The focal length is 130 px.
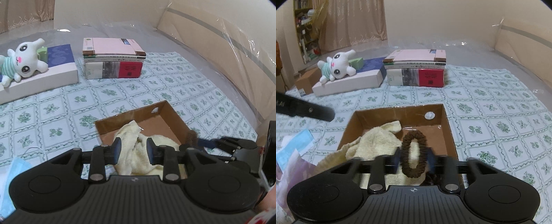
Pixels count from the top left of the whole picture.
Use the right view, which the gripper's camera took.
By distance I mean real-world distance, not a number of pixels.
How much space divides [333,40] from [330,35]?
9.6 cm

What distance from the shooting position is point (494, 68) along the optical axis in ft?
2.11

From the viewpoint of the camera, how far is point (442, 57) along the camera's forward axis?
421mm

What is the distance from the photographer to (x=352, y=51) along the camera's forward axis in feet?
1.50

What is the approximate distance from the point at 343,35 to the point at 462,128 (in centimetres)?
223.6

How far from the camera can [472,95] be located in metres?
0.42

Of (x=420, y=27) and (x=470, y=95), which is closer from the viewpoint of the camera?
(x=470, y=95)

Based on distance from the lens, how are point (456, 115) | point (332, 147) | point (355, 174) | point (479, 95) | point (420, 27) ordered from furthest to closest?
point (420, 27) → point (479, 95) → point (456, 115) → point (332, 147) → point (355, 174)

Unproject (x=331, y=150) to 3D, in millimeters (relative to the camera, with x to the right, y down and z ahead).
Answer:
(-214, 82, 281)

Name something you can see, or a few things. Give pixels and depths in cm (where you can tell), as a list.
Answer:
- brown scrunchie [414,133]: 14.0 cm
- blue face mask [296,146]
- towel [376,141]: 20.4 cm
- purple sheet [293,172]

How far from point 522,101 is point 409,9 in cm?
119.6

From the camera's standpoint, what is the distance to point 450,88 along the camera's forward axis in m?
0.45

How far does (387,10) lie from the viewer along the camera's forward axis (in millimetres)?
886

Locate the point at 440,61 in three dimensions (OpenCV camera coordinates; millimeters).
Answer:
(94, -198, 410)

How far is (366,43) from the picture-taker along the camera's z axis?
1584 mm

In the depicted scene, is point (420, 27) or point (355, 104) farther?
point (420, 27)

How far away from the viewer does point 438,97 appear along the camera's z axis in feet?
1.35

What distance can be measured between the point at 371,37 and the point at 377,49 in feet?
3.11
